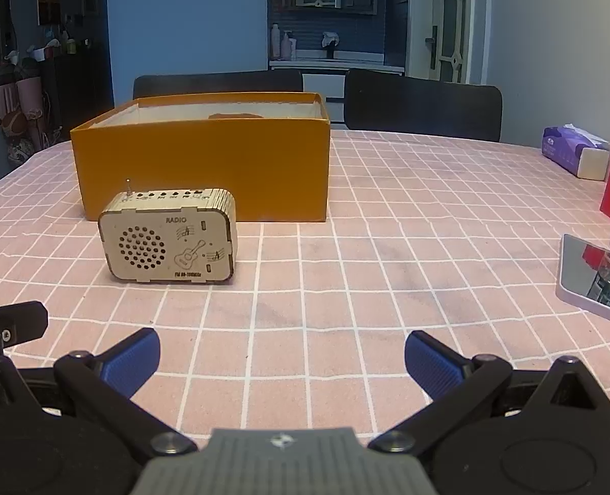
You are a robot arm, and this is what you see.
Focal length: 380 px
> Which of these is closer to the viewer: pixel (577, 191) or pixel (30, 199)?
That would be pixel (30, 199).
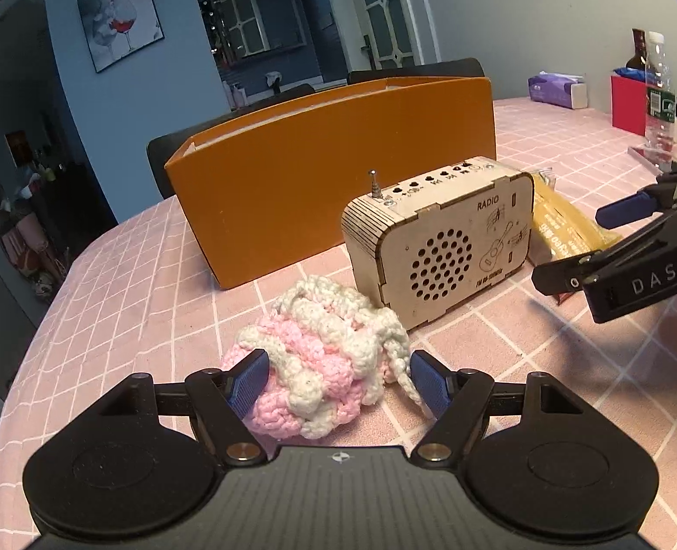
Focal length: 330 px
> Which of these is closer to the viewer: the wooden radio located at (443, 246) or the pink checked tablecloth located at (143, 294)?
That would be the wooden radio.
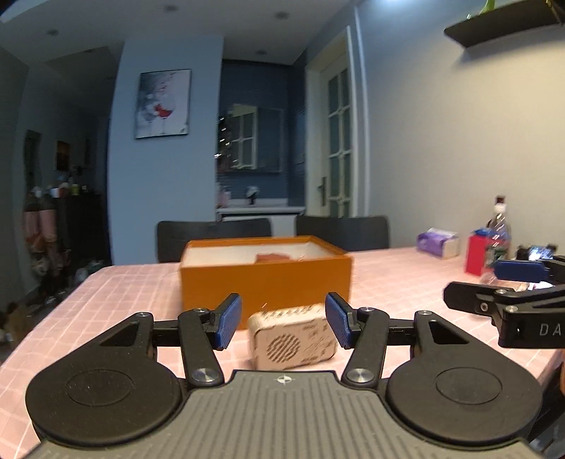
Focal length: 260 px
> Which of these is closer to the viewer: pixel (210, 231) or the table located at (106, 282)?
That would be the table located at (106, 282).
